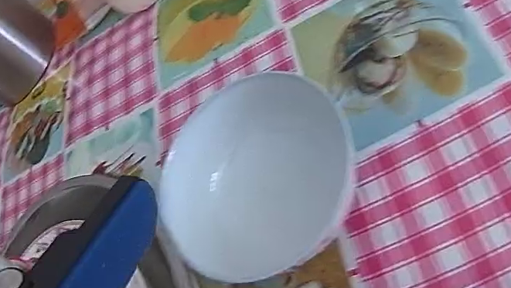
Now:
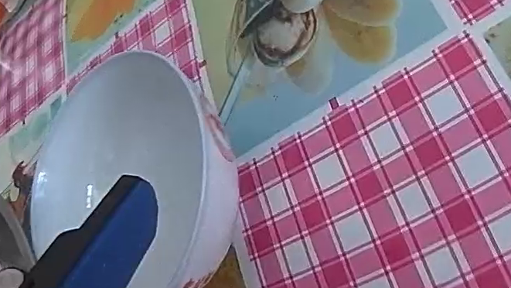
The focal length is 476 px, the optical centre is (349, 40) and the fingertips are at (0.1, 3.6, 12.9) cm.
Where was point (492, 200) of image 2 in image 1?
out of view
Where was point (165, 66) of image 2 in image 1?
[307, 85]
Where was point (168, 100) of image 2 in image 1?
[300, 112]
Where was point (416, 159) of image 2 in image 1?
[480, 163]
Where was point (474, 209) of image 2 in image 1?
out of view
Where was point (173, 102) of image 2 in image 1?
[306, 114]
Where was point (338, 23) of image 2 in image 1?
[422, 66]
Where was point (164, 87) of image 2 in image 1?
[304, 102]
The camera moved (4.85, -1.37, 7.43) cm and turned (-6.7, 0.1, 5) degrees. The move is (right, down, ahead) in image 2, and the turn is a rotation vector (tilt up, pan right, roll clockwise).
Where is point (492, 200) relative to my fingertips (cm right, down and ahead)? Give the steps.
Match in image 1: out of view, so can't triangulate
Estimated depth: about 15.3 cm
Right of the camera: about 5.0 cm
Down from the camera: about 5.5 cm
From the fingertips = (right, down, depth) - fingertips = (5.0, 5.5, 15.3) - (0.1, 3.6, 12.9) = (4.9, 1.9, 2.4) cm
If I closed now, would that point be between the fingertips? no
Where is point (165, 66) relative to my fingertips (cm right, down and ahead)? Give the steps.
Match in image 1: (307, 85)
Lens distortion: small
Corrected for the turn = (307, 85) rotated by (6.7, -0.1, -5) degrees = (308, 33)
Shift in x = 308 - 165 = 143 px
Pixels from centre = 308 - 349 = -41 px
Depth = (focal length * move right - pixels from centre * move ahead) / shift = (476 * 4.85 - (-41) * 7.43) / 143 = (2308.6 - (-304.63)) / 143 = 2613.23 / 143 = 18.3 cm
Right of the camera: about -7.5 cm
Down from the camera: about 1.0 cm
From the fingertips = (right, down, depth) - fingertips = (-7.5, 1.0, 18.3) - (0.1, 3.6, 12.9) = (-7.6, -2.6, 5.4) cm
If I closed now, would that point be between the fingertips? no
